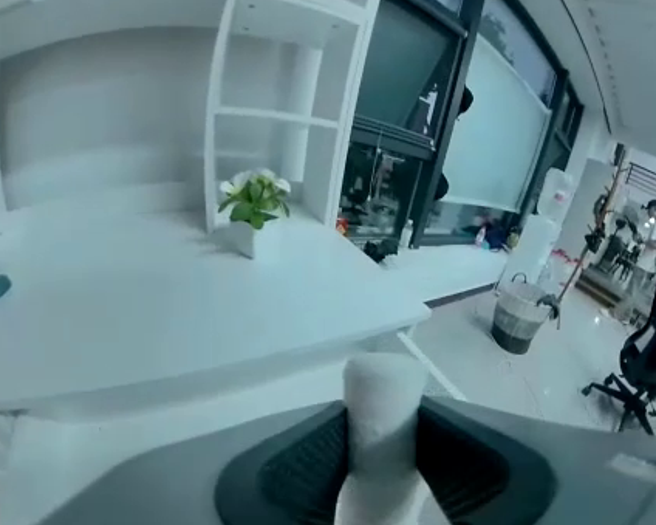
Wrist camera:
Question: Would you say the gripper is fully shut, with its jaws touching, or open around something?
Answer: Open around something

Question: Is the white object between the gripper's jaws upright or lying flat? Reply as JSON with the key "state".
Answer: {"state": "upright"}

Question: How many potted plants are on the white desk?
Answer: Just one

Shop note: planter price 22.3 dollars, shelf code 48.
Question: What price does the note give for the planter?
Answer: 22.3 dollars

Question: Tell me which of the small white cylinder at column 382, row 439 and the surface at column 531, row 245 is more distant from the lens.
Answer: the surface at column 531, row 245

